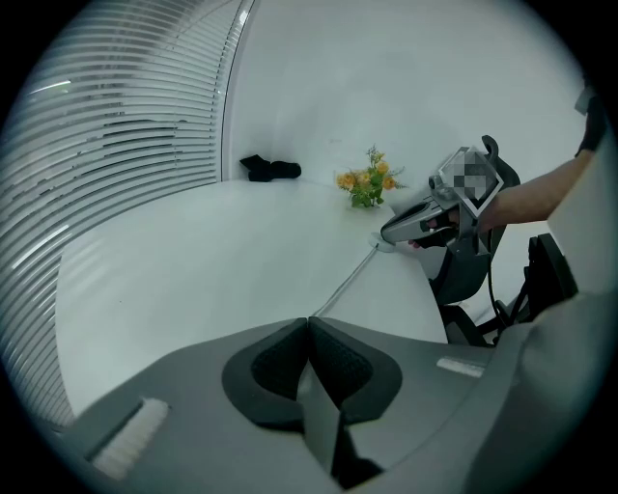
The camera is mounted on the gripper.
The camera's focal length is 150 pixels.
point 205,178 z distance from camera	15.5 inches
point 315,276 camera depth	6.4 inches
viewer distance to point 253,288	5.2 inches
point 411,240 or point 308,174 nearer camera	Point 411,240
point 297,313 or point 217,143 farther away	Point 217,143
